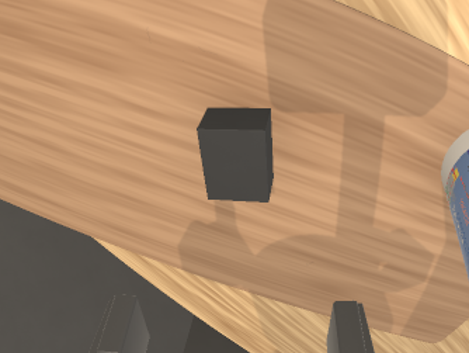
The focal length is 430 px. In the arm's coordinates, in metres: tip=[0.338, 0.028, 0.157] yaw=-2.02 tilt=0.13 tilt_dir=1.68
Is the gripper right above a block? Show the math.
Block: at (236, 153)
Spot straight below the gripper: (281, 107)
Offset right in the picture ≈ -0.019 m
Offset up in the picture ≈ -0.015 m
Picture right, in the arm's axes = (cos(yaw), sin(yaw)) = (cos(-2.02), sin(-2.02)) = (-0.434, -0.901)
Picture up, in the arm's axes = (-sin(yaw), cos(yaw)) = (0.901, -0.434)
Move = offset right × picture right + offset up × picture up = -0.019 × (-0.434, -0.901) + (-0.015) × (0.901, -0.434) = (-0.005, 0.024) m
New position = tip + move = (0.338, 0.028) + (-0.005, 0.024) = (0.333, 0.052) m
Length of the move = √((-0.005)² + 0.024²) = 0.025 m
Lined up (within 0.02 m)? 0.025 ≥ 0.02, so no
